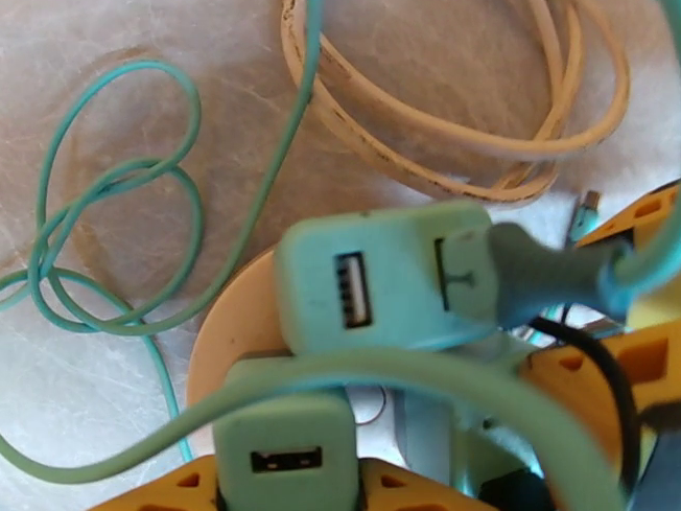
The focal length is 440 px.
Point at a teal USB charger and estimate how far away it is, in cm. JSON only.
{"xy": [355, 276], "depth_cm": 7.3}
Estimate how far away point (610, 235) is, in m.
0.092
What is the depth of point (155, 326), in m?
0.151
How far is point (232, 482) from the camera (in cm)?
7.0
